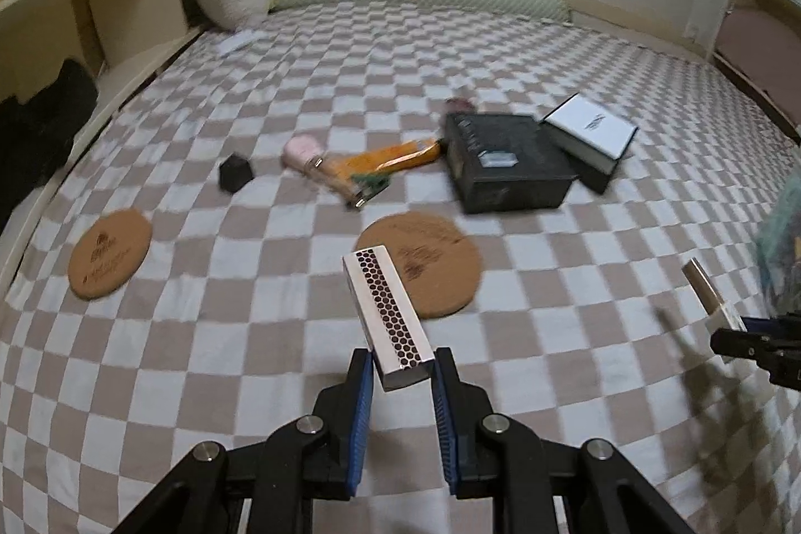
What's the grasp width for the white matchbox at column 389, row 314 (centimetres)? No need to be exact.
About 2 centimetres across.

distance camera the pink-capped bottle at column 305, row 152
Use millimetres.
The camera is 295 millimetres from the pink-capped bottle at column 305, row 152.

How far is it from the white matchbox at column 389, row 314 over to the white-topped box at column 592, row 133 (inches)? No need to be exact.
That's roughly 12 inches.

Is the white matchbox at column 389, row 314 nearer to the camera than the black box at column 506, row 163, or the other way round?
Should be the white matchbox.

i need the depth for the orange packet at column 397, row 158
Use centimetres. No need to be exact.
About 31 centimetres from the camera.

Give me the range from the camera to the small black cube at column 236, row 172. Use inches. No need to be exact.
11 inches from the camera.

